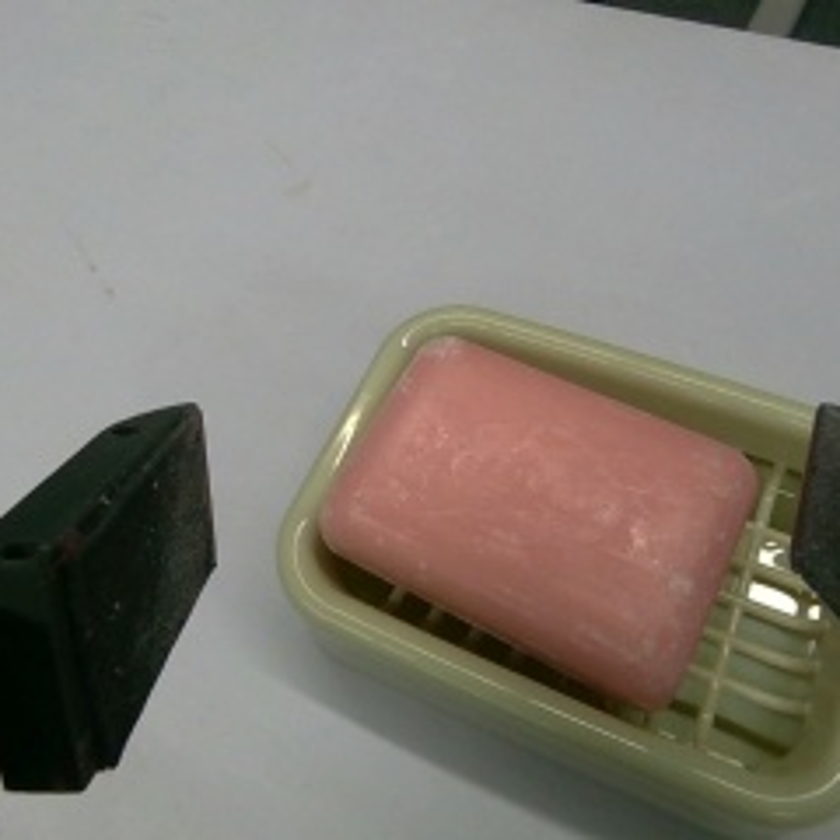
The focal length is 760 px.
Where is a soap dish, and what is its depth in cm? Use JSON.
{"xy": [754, 757], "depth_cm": 14.6}
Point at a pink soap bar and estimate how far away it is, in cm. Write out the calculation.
Location: (530, 502)
Edge pixels: (360, 438), (714, 590)
Apparent size = sqrt((714 - 360)^2 + (590 - 438)^2) = 385 px
Actual size ≈ 7.5 cm
Depth = focal length * actual size / apparent size = 760 * 7.5 / 385 = 14.8 cm
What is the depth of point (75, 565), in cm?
6.5
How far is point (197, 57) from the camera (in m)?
0.299
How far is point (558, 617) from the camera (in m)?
0.139
